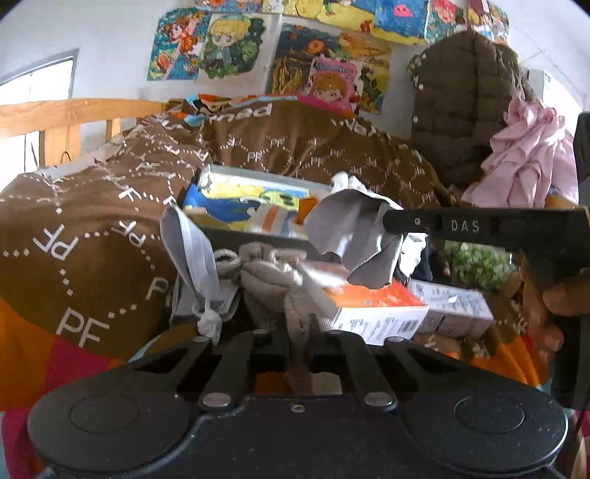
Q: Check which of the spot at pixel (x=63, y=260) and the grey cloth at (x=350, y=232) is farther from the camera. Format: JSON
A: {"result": "grey cloth at (x=350, y=232)"}
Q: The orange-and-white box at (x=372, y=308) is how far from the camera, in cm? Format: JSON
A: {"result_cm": 20.6}
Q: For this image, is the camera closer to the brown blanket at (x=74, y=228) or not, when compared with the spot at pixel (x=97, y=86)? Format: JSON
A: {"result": true}
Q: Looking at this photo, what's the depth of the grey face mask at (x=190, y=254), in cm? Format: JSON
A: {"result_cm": 15.9}
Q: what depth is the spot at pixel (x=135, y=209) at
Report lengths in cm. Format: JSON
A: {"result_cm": 22.6}
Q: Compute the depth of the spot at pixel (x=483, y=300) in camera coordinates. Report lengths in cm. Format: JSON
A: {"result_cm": 29.1}
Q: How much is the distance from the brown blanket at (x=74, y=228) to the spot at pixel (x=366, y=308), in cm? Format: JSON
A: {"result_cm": 23.7}
